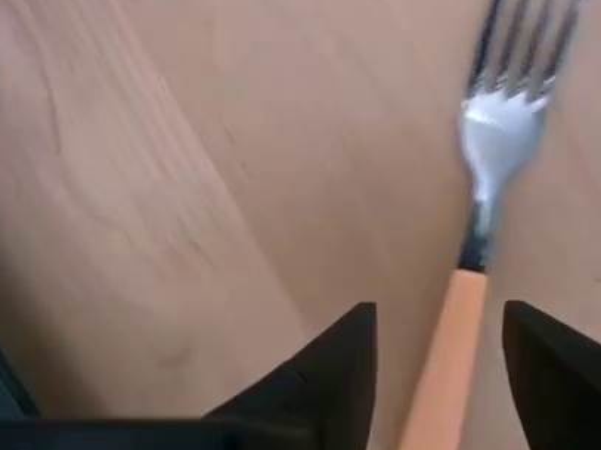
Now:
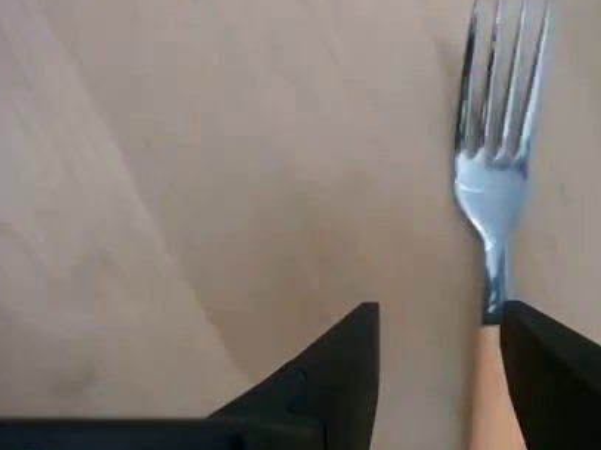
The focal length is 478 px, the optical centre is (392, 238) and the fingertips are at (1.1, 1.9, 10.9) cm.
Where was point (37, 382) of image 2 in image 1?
[148, 362]
